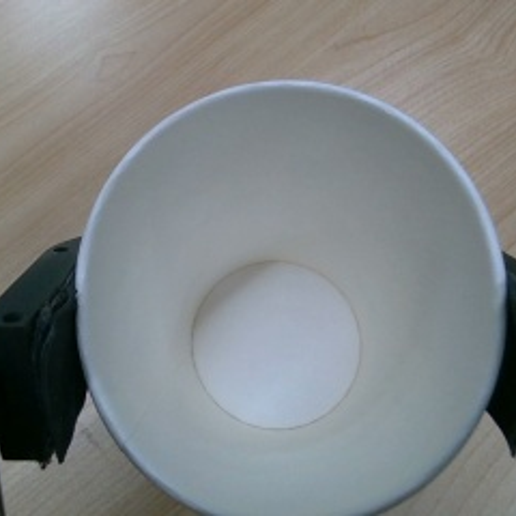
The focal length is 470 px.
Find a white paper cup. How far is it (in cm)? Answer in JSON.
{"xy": [293, 291], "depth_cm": 14.9}
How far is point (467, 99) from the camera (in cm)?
19.3
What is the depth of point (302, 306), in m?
0.146
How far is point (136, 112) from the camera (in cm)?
19.1
